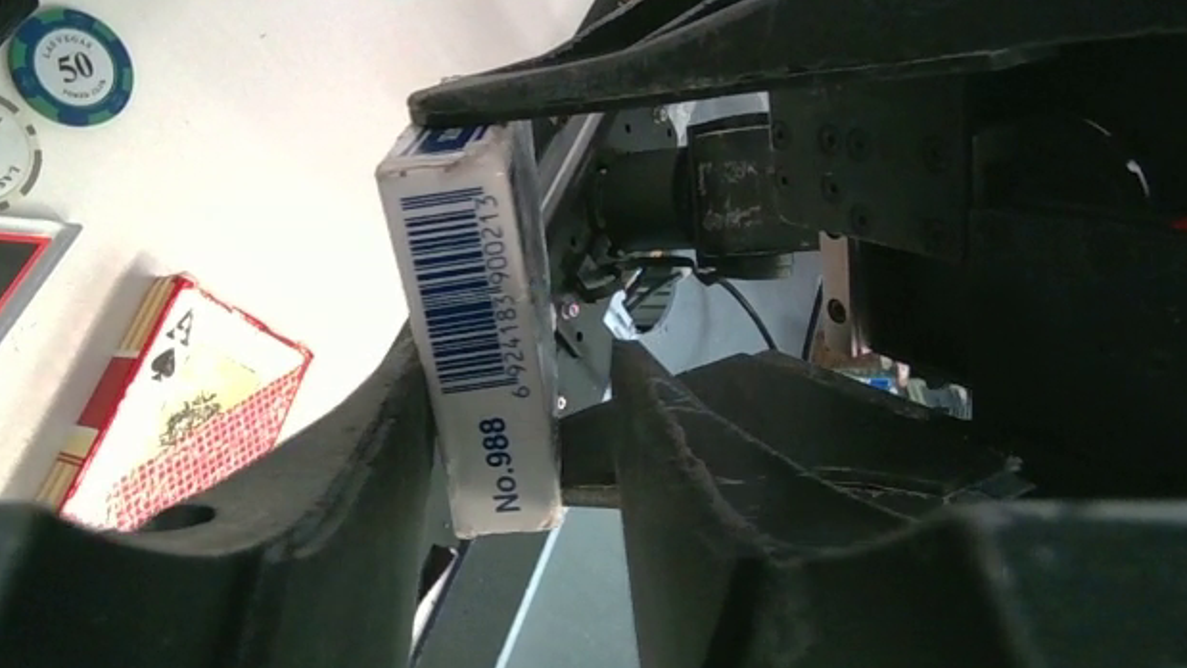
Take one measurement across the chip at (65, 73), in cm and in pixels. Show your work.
Actual span ~ 3.8 cm
Opposite edges: (33, 106), (109, 30)
Span in the image = sqrt((109 - 33)**2 + (106 - 30)**2) = 107 px
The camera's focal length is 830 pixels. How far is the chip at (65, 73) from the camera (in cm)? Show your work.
Distance from the camera = focal length * actual span / span in the image = 830 * 3.8 / 107 = 29.5 cm
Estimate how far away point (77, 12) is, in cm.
28.2
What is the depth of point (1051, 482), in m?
0.131
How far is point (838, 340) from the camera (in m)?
0.185
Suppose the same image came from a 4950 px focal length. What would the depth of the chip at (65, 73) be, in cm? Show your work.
Distance from the camera = focal length * actual span / span in the image = 4950 * 3.8 / 107 = 175.8 cm
